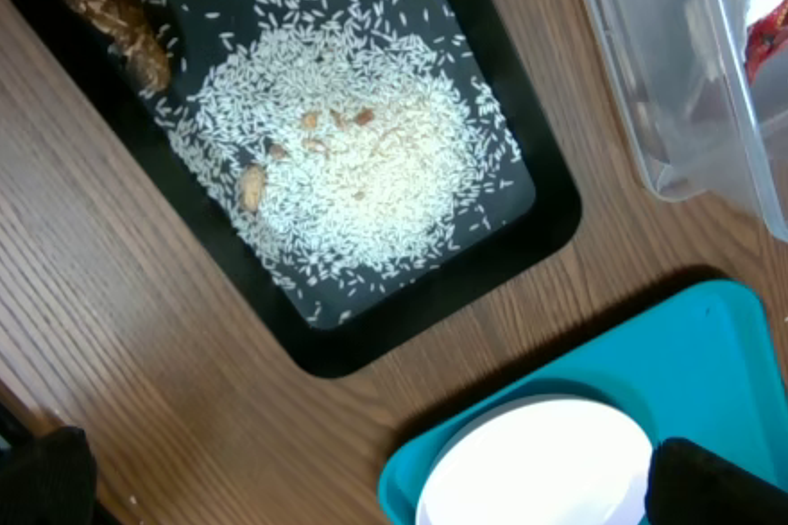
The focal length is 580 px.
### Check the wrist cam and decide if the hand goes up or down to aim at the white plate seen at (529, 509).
down

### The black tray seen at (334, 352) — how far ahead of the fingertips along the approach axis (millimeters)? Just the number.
235

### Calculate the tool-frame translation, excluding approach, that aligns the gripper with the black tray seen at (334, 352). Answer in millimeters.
left: 26, down: 147

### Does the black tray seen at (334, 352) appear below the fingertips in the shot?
no

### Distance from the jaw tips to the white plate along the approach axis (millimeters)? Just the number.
251

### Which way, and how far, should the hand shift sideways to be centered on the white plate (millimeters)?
right: 121

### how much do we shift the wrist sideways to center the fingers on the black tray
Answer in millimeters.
left: 26

